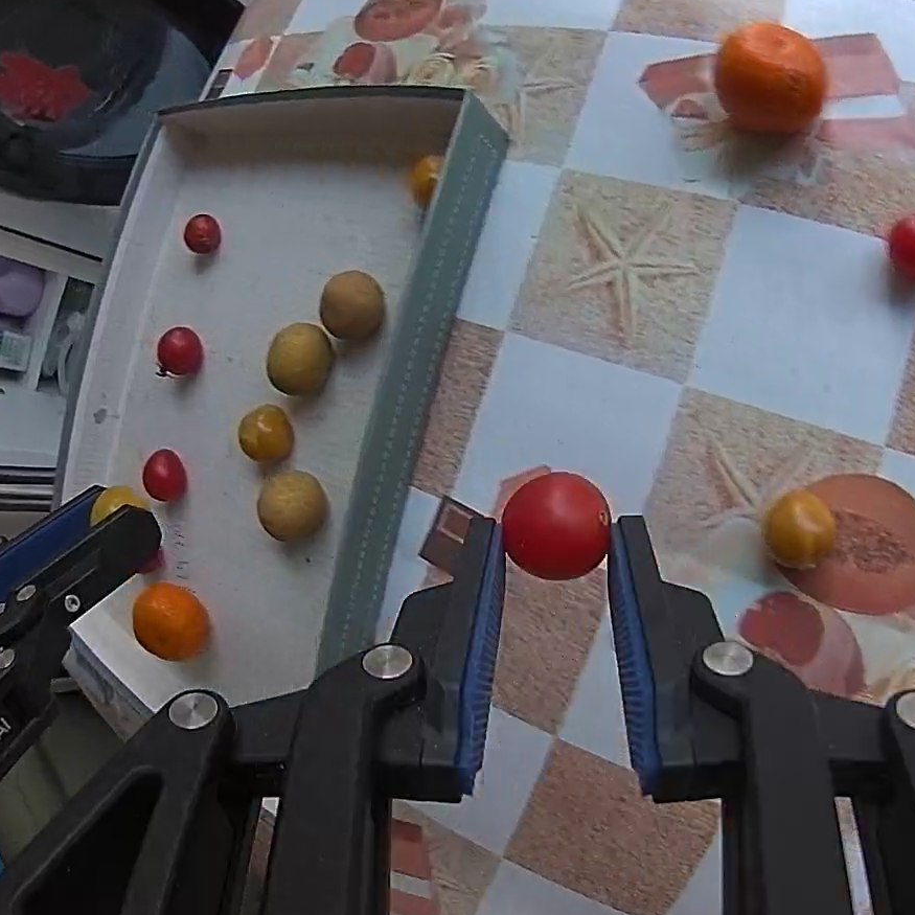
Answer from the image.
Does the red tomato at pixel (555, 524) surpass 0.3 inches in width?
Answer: yes
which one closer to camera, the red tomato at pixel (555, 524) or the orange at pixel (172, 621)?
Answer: the red tomato
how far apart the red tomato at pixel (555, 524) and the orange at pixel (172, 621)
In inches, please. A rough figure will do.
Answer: 8 inches
